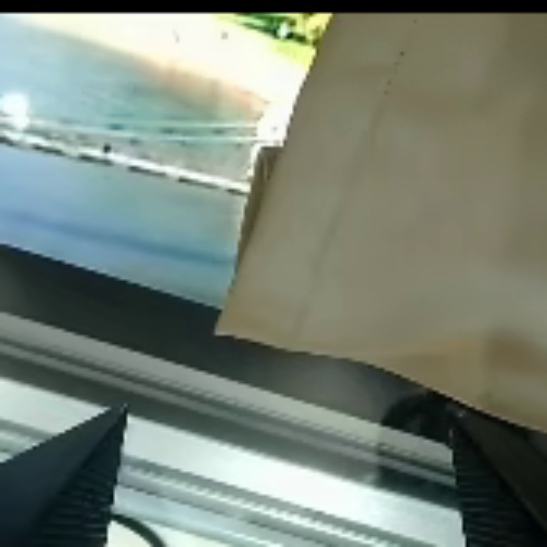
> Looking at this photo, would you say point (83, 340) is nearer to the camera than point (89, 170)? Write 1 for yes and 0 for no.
0
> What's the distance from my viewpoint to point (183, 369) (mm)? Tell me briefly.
Looking through the camera, point (183, 369) is about 294 mm away.
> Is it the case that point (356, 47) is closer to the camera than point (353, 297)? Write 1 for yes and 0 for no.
1
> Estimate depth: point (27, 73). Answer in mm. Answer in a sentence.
From where the picture was taken, point (27, 73) is about 235 mm away.
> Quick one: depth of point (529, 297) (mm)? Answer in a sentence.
The distance between the camera and point (529, 297) comes out to 241 mm.
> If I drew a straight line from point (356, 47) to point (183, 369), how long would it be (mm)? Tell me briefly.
From point (356, 47) to point (183, 369) it is 140 mm.
